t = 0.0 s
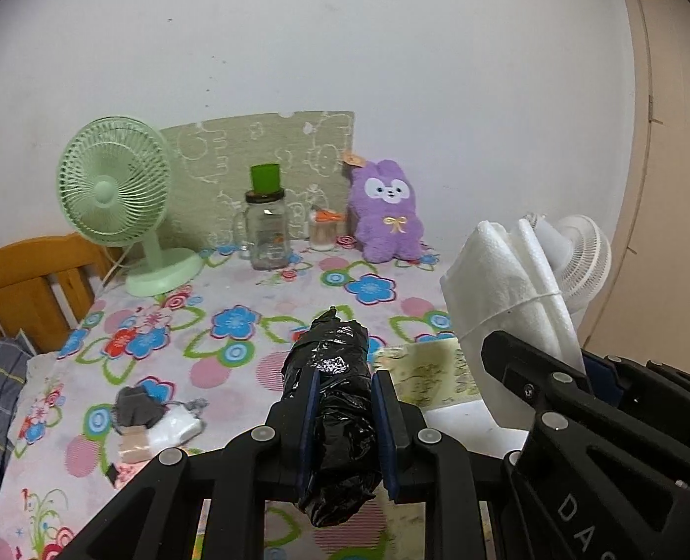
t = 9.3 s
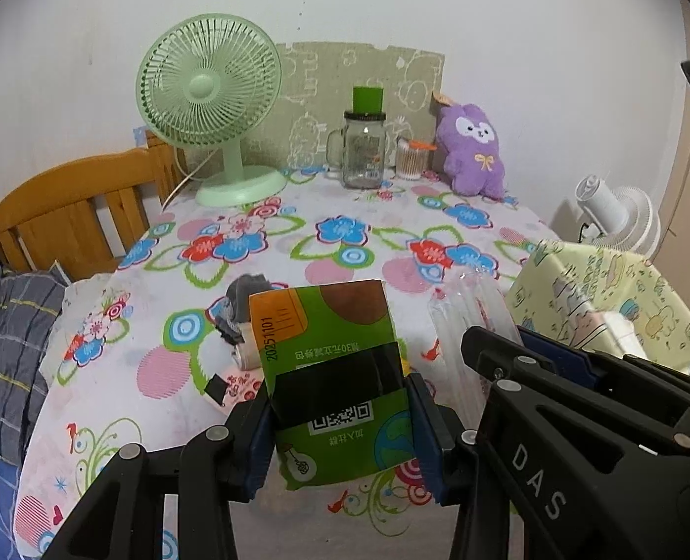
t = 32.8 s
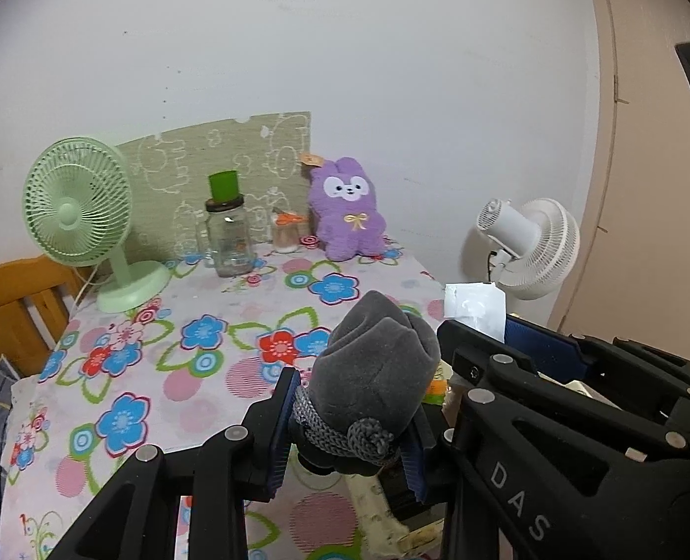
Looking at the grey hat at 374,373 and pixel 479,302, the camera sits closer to the grey hat at 374,373.
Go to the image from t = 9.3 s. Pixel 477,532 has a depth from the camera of 40 mm.
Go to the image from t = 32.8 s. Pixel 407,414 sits 75 mm from the camera.
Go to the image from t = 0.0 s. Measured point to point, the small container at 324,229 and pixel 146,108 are 473 mm apart.
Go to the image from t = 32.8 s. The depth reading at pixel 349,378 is 75 mm.
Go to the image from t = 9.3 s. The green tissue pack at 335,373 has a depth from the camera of 98 mm.
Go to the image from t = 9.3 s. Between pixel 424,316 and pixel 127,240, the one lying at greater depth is pixel 127,240.
